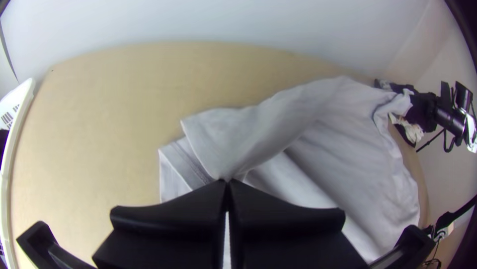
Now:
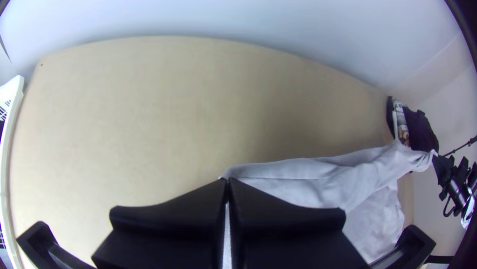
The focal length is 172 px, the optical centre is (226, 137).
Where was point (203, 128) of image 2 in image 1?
[198, 102]
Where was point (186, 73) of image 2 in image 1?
[181, 66]
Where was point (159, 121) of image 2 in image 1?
[160, 99]
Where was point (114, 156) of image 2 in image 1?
[119, 127]
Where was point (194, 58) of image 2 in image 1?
[187, 56]
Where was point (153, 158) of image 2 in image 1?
[154, 126]
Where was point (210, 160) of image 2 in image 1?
[207, 125]
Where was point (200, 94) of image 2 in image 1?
[194, 79]
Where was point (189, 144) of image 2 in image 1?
[187, 114]
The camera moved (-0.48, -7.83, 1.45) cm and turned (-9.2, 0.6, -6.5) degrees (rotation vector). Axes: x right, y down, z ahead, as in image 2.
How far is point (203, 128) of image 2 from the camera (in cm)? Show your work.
Same point in image 1: (198, 102)
Lens distortion: small
Without the rotation = (198, 102) rotated by (9.2, -0.6, 6.5) degrees = (201, 69)
Parallax in y = 69 - 128 = -59 px
Pixels from centre = 69 - 137 = -68 px
Depth = (focal length * move down - pixels from centre * move ahead) / parallax = (172 * (-7.83) - (-68) * 1.45) / (-59) = (-1346.76 - (-98.6)) / (-59) = -1248.16 / (-59) = 21.2 cm
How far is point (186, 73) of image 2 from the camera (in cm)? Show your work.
Same point in image 1: (181, 66)
Lens distortion: too large to triangulate
Depth by eye ~ 22.7 cm
